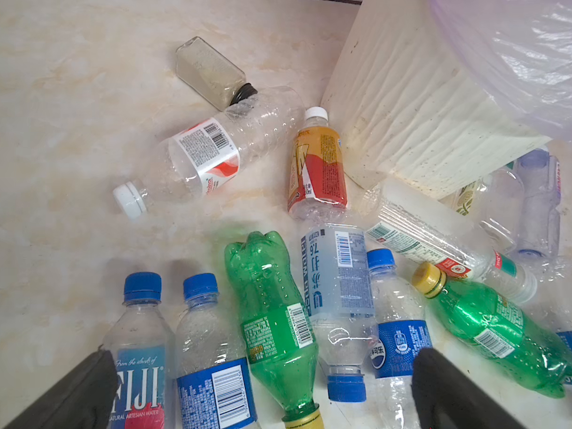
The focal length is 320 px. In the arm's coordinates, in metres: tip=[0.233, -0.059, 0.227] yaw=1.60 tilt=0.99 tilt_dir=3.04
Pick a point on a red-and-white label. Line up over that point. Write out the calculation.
Red-and-white label: at (210, 149)
Going straight down, the gripper lands at: (218, 375)
Gap right in the picture: about -0.020 m
Gap up in the picture: about 0.182 m
Picture right, in the arm's axes = (cos(yaw), sin(yaw)) = (cos(1.60), sin(1.60)) = (-0.029, 1.000)
Picture up, in the arm's axes = (-sin(yaw), cos(yaw)) = (-1.000, -0.029)
Move = gap right * picture right + gap up * picture up = -0.020 * (-0.029, 1.000) + 0.182 * (-1.000, -0.029) = (-0.181, -0.025) m
Target = tip + move = (0.233, -0.059) + (-0.181, -0.025) = (0.052, -0.084) m
Length of the move = sqrt((-0.181)^2 + (-0.025)^2) = 0.183 m
Lined up before the move (within 0.02 m)? 0.183 >= 0.02, so no
